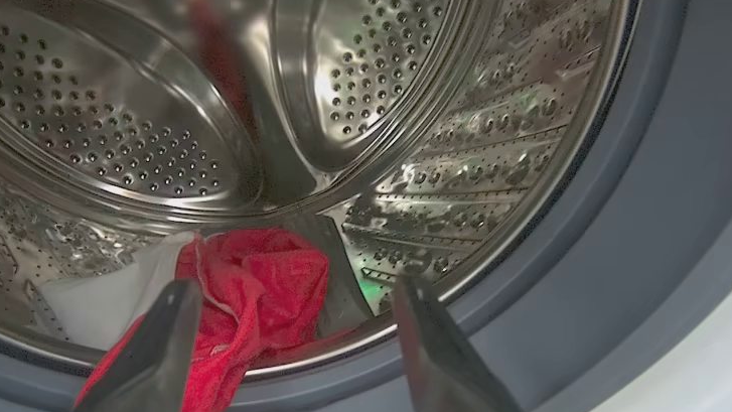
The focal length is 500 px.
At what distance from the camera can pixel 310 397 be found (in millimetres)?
249

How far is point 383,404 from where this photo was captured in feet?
0.782

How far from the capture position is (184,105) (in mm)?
437

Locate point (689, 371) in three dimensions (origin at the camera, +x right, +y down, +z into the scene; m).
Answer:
(0.133, 0.069, 0.220)

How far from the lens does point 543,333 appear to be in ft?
0.732

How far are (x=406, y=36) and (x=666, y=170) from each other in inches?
12.77

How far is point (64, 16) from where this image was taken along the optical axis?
0.360 meters

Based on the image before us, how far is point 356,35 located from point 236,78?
0.383 ft

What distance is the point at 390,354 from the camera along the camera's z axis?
261mm

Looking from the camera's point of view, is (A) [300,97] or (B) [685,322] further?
(A) [300,97]

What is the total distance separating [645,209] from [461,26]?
318 millimetres

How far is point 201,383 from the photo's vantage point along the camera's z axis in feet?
0.674

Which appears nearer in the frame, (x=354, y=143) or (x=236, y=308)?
(x=236, y=308)

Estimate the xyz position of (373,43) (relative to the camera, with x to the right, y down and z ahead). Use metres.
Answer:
(0.006, -0.149, 0.460)

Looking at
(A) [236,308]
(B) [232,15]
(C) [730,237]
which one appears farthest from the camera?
(B) [232,15]

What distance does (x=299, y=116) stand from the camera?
18.61 inches

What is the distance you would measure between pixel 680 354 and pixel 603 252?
0.168 feet
